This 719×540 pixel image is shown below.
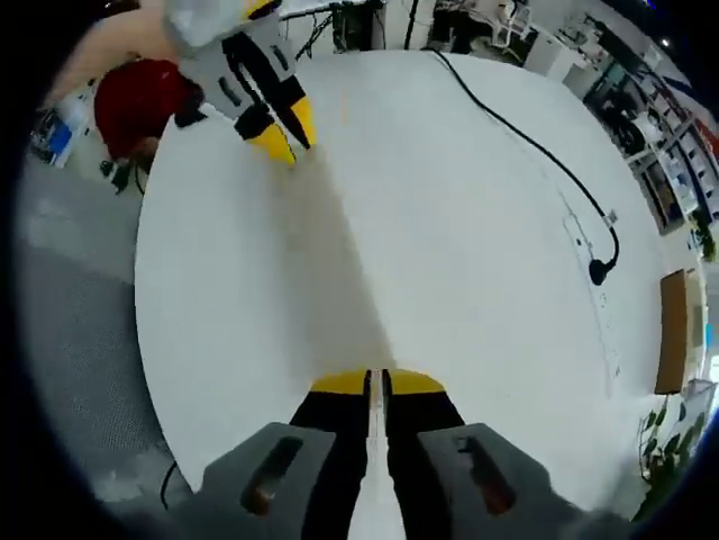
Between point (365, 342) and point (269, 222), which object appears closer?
point (365, 342)

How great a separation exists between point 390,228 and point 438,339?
0.382 ft

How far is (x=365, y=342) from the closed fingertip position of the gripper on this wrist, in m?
0.073

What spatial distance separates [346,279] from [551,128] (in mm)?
558

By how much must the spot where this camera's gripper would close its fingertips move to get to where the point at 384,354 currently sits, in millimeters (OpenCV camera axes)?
(1, 23, 68)

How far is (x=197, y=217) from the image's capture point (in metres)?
0.228

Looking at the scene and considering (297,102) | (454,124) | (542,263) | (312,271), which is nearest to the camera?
(297,102)

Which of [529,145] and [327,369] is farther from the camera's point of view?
[529,145]

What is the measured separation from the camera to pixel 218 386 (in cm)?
17.3

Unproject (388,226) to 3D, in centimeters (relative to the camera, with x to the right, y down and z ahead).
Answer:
(1.8, -3.8, 23.6)

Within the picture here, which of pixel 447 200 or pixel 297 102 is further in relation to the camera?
pixel 447 200

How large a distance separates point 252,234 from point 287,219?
0.040 m

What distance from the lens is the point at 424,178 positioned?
26.0 centimetres

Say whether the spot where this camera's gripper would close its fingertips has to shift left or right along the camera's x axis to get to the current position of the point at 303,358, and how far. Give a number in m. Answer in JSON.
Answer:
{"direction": "left", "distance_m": 0.069}

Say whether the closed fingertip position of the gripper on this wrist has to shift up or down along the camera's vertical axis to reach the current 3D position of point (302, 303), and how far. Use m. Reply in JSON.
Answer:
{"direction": "up", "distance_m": 0.021}

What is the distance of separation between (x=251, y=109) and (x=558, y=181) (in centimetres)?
43.9

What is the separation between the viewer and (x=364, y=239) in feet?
0.753

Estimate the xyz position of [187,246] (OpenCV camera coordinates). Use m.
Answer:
(-0.213, -0.021, 0.216)

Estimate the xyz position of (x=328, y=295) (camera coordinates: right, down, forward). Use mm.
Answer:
(-37, 27, 210)

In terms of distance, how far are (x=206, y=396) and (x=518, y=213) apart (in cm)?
41.4

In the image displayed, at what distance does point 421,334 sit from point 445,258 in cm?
7.9

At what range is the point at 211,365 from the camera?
17.9 centimetres

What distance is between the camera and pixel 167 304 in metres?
0.192

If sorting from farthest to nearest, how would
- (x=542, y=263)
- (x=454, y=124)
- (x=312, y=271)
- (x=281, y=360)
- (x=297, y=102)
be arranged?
(x=454, y=124) > (x=542, y=263) > (x=312, y=271) > (x=281, y=360) > (x=297, y=102)

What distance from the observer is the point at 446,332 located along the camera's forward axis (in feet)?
0.673

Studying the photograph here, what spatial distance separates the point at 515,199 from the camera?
0.263 metres

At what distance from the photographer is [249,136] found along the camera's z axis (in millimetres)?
143
